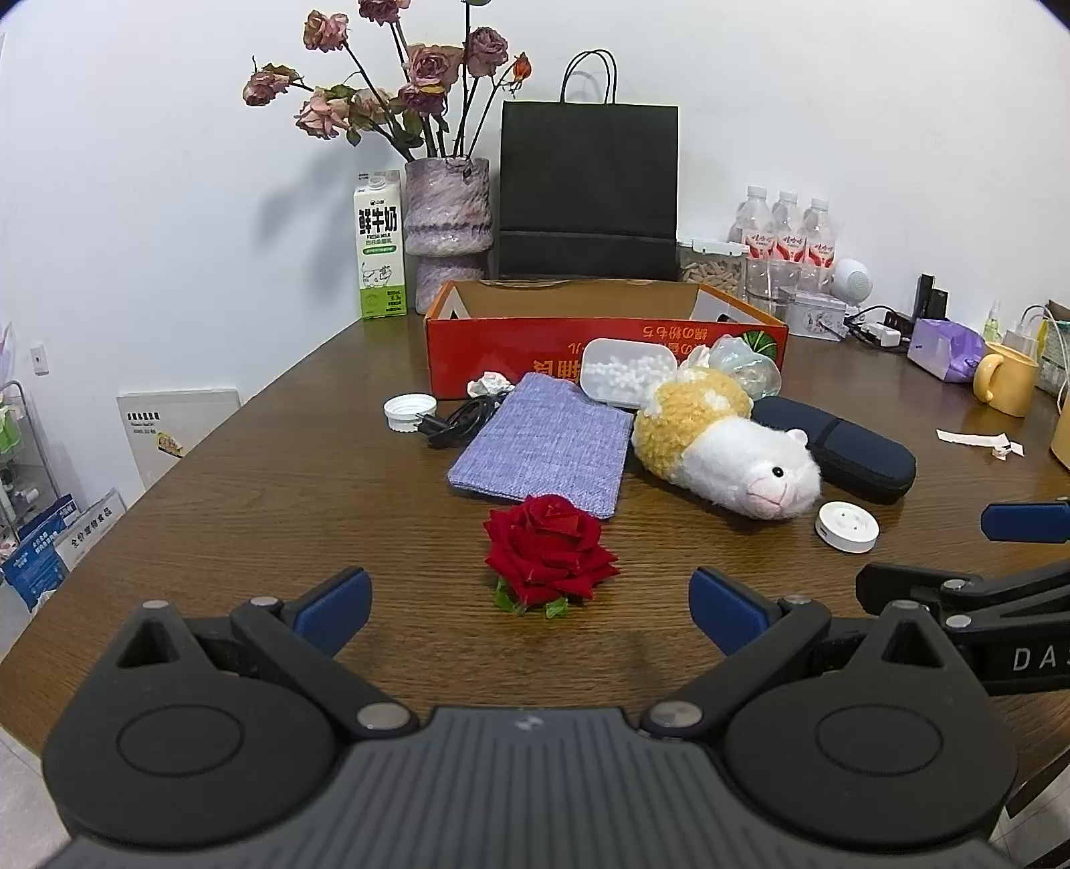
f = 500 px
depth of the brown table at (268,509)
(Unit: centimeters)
27.9 cm
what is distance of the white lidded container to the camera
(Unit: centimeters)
32.7 cm
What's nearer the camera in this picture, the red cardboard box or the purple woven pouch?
The purple woven pouch
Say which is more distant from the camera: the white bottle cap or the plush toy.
The white bottle cap
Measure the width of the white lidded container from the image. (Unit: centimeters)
6.1 cm
